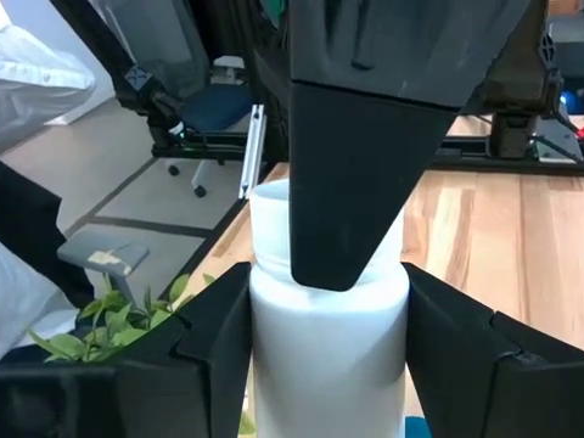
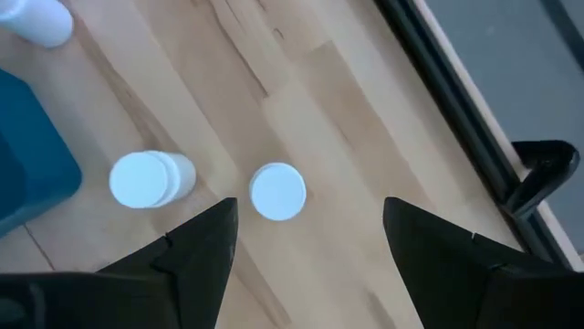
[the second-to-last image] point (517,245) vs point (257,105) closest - Point (517,245).
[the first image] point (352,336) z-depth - 8.0 cm.
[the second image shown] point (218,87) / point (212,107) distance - 1.9 cm.
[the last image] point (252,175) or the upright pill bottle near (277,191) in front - The upright pill bottle near (277,191).
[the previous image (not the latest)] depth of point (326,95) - 6.4 cm.
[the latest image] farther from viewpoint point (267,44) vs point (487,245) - Point (267,44).
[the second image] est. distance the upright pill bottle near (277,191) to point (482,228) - 21.5 cm.
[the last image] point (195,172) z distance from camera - 25.6 cm.
